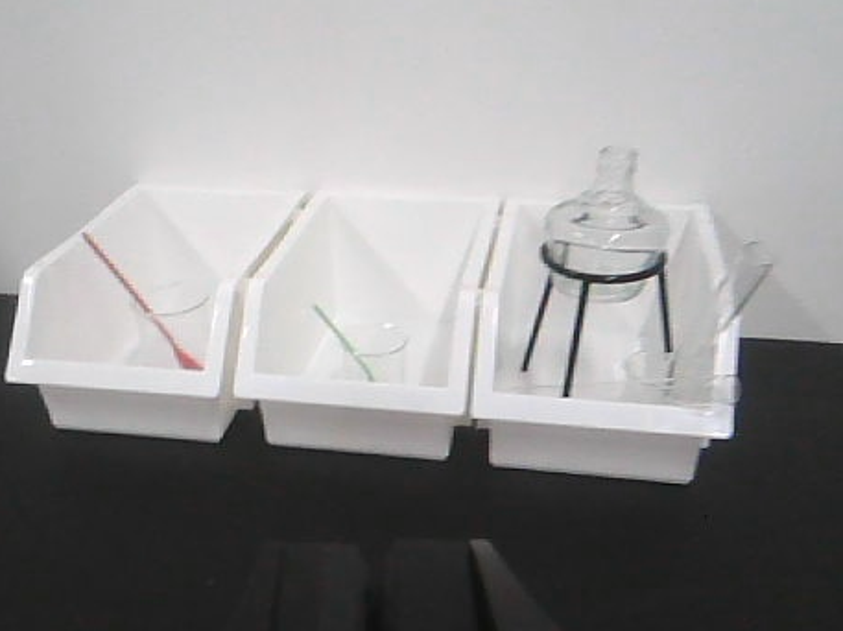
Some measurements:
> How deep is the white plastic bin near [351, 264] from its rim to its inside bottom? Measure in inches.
4.1
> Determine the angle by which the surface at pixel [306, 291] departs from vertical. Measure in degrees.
6
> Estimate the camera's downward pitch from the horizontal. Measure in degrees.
27
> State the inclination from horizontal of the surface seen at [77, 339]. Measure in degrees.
80
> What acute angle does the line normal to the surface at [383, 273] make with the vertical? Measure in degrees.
79
